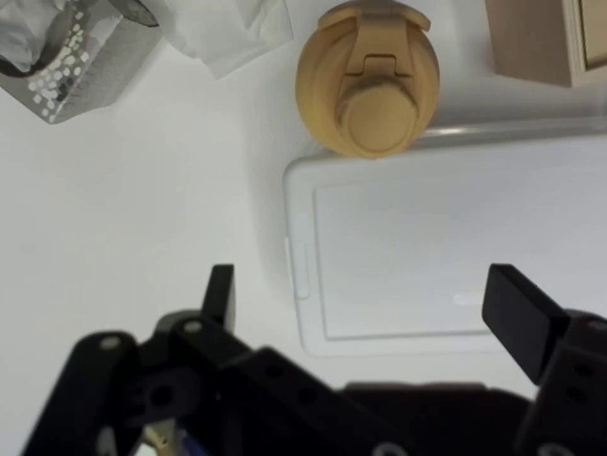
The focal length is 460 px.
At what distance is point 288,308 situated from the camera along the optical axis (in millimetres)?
563

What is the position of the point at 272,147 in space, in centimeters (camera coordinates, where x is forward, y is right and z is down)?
(48.9, -3.3, -8.4)

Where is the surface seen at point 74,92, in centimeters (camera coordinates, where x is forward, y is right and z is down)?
(35.2, -17.9, -10.6)

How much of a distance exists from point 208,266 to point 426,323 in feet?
0.826

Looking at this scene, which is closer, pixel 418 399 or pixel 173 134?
pixel 418 399

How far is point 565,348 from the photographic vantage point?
0.338 feet

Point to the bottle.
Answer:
(319,88)

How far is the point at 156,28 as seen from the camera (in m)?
0.407

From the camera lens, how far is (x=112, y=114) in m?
0.475

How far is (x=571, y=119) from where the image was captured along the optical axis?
0.452m

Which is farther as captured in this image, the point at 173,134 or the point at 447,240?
the point at 173,134

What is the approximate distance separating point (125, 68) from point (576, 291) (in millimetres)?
454

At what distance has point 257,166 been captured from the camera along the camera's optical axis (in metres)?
0.496

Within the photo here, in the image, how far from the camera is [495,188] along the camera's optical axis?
1.328 ft

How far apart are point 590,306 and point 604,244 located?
6.0 cm

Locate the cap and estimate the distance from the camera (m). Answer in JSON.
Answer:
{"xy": [377, 117], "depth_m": 0.241}

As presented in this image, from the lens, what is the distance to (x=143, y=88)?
465 millimetres

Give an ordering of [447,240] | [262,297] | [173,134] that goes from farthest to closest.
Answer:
1. [262,297]
2. [173,134]
3. [447,240]

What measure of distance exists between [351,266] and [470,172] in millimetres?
130
